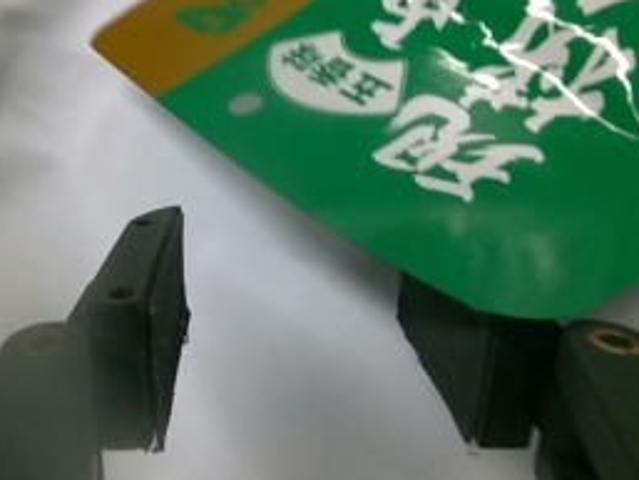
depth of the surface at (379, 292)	12 cm
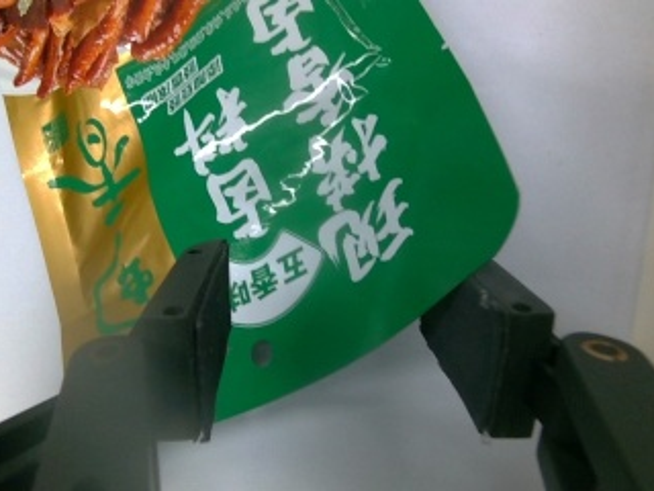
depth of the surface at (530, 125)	13 cm
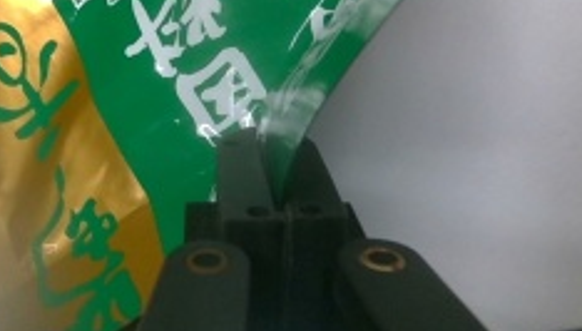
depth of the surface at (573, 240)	13 cm
